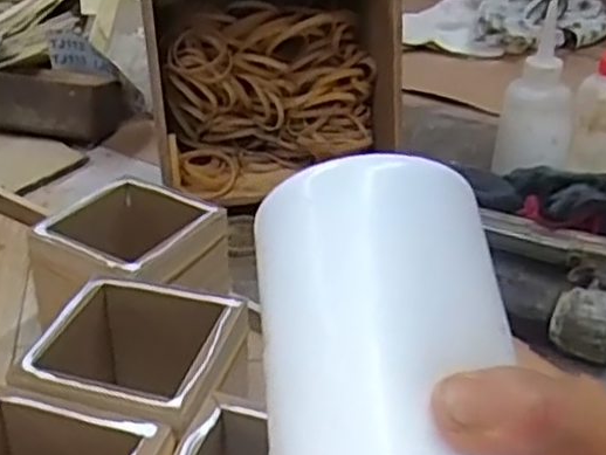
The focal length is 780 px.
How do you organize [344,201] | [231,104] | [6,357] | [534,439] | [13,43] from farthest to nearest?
[13,43] → [231,104] → [6,357] → [344,201] → [534,439]

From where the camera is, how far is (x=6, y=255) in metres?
0.597

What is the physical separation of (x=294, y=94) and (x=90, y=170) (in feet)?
0.714

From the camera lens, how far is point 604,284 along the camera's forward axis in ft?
1.721

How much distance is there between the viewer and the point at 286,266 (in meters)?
0.227

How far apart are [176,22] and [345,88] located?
0.499 feet

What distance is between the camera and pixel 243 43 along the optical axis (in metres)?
0.634

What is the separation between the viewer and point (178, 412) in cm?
34.8

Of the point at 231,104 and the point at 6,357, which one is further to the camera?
the point at 231,104

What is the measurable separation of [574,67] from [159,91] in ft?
1.932

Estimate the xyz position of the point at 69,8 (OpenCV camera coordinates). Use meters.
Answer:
(-0.275, -0.257, 0.889)

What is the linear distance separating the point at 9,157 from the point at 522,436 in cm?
63.7

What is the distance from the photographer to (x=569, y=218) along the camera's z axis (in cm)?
57.2

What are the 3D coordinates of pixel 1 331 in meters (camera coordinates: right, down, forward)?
(-0.201, 0.069, 0.517)

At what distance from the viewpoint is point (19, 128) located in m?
0.744

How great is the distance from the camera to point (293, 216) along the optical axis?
0.748 feet

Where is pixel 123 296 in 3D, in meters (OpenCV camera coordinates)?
(-0.098, 0.037, 0.424)

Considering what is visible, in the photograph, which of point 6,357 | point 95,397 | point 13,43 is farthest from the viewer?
point 13,43

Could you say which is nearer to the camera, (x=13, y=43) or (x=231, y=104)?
(x=231, y=104)

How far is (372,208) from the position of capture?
22.5 cm

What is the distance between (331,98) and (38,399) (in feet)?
1.265

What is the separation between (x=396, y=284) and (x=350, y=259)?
14 mm
